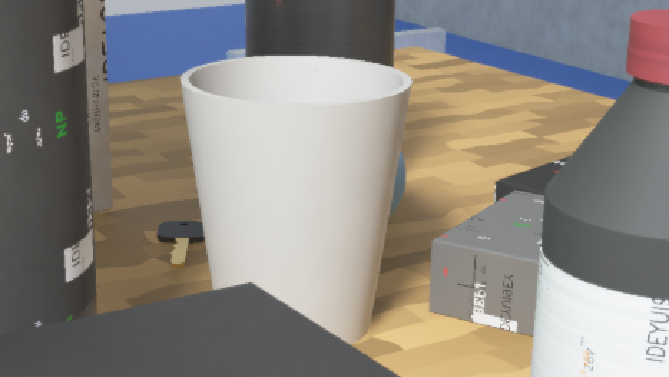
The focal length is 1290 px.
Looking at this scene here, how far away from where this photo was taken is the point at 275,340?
1.012 feet

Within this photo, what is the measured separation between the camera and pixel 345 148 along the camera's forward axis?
0.44m

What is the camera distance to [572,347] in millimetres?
314

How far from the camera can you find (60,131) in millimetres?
382

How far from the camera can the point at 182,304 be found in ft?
1.08

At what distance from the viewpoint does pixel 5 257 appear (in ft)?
1.23

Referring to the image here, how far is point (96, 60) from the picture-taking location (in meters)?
0.61

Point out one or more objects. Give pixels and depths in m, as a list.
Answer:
- key (181,238): 0.585 m
- cup (298,178): 0.444 m
